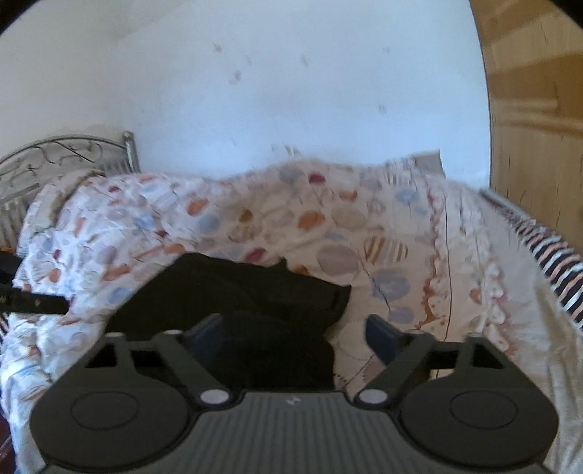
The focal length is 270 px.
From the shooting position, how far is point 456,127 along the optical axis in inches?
44.50

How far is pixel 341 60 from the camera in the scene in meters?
1.143

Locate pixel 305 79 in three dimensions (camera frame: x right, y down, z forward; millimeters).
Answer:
(60, -939, 1236)

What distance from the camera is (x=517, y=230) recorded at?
1.761 feet

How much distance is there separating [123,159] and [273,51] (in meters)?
1.300

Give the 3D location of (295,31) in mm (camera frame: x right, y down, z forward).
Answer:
(5, -1215, 1110)

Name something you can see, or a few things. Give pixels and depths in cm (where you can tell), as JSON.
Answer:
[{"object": "metal headboard", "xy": [66, 156]}, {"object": "bedspread", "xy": [401, 237], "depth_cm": 47.9}, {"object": "striped cloth", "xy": [554, 262]}, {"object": "white wall", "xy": [292, 91], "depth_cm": 128.3}, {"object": "wooden wardrobe", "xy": [528, 109]}]

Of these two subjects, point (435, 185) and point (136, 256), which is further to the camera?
point (435, 185)

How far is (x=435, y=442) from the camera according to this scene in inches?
1.50

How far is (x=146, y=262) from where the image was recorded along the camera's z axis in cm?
53.0

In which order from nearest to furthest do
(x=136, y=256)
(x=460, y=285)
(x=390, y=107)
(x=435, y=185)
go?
(x=460, y=285)
(x=136, y=256)
(x=435, y=185)
(x=390, y=107)

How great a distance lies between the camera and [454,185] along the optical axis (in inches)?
24.08

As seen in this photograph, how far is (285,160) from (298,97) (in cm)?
37.2

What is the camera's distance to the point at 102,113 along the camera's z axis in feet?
4.481

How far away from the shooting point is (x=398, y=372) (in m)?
0.066

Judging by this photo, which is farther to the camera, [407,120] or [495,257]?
[407,120]

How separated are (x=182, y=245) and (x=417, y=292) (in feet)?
1.618

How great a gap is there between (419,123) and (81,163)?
79.25 inches
